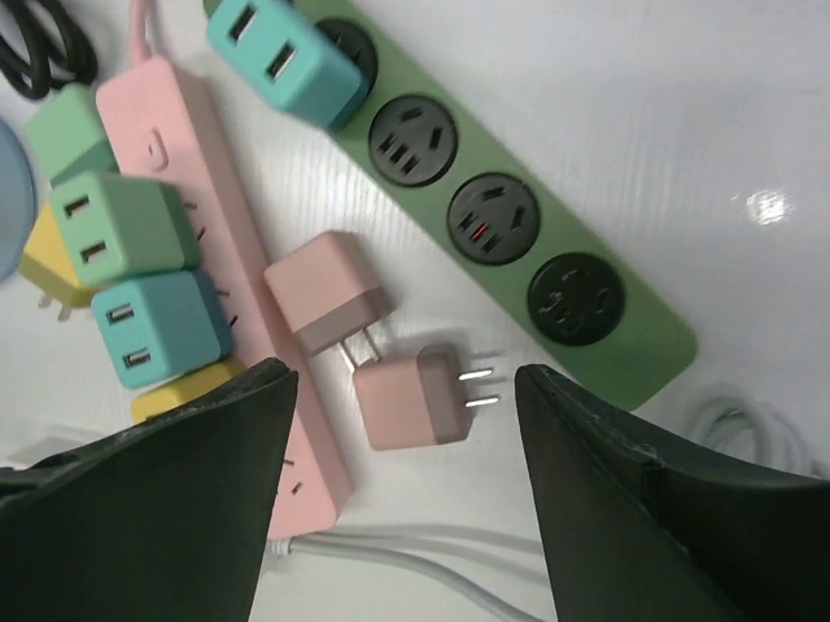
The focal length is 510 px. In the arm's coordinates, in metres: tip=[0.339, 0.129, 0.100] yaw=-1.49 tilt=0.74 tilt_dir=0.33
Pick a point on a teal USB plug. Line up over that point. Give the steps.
Teal USB plug: pixel (162, 327)
Going straight down, the gripper lands at: (448, 316)
Gap right in the picture ≈ -0.099 m
Gap up in the picture ≈ 0.003 m
Picture right, in the arm's axes = (cos(yaw), sin(yaw)) = (cos(-1.49), sin(-1.49)) = (0.081, -0.997)
Picture up, in the arm's axes = (-sin(yaw), cos(yaw)) = (0.997, 0.081)
Move = gap right × picture right + gap up × picture up = -0.099 × (0.081, -0.997) + 0.003 × (0.997, 0.081) = (-0.005, 0.099) m
New position = tip + move = (0.339, 0.129) + (-0.005, 0.099) = (0.334, 0.228) m
Length of the move = √((-0.005)² + 0.099²) = 0.099 m
Already lined up (within 0.02 m)? 0.099 ≥ 0.02, so no
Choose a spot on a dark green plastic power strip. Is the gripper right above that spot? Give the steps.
Dark green plastic power strip: pixel (652, 344)
Going straight down, the gripper lands at: (448, 316)
Gap right in the picture ≈ 0.083 m
Gap up in the picture ≈ -0.002 m
Picture right, in the arm's axes = (cos(yaw), sin(yaw)) = (cos(-1.49), sin(-1.49)) = (0.081, -0.997)
Picture up, in the arm's axes = (-sin(yaw), cos(yaw)) = (0.997, 0.081)
Move = gap right × picture right + gap up × picture up = 0.083 × (0.081, -0.997) + (-0.002) × (0.997, 0.081) = (0.005, -0.083) m
New position = tip + move = (0.339, 0.129) + (0.005, -0.083) = (0.344, 0.046) m
Length of the move = √(0.005² + (-0.083)²) = 0.083 m
Lined up (within 0.02 m)? 0.083 ≥ 0.02, so no
